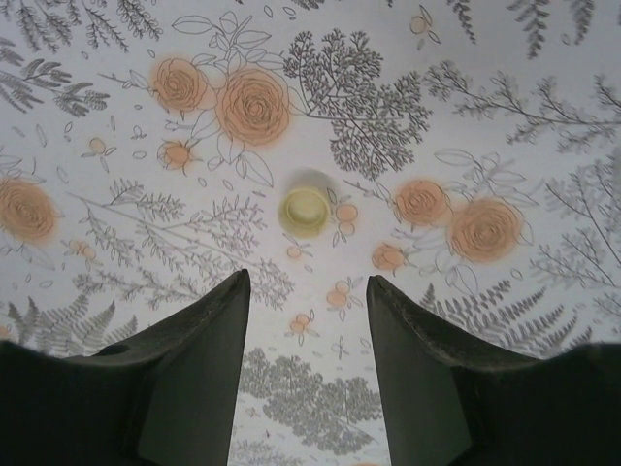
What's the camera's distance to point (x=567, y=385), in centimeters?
Depth: 3.8 centimeters.
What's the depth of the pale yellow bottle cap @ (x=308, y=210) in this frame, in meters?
Close to 0.225 meters.
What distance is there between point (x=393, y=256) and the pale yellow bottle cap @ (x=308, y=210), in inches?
approx 2.3 inches
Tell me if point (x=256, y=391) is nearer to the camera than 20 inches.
Yes
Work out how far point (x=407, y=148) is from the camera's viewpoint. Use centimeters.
I'd estimate 20.4 centimeters.
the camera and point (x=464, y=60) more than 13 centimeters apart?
Yes
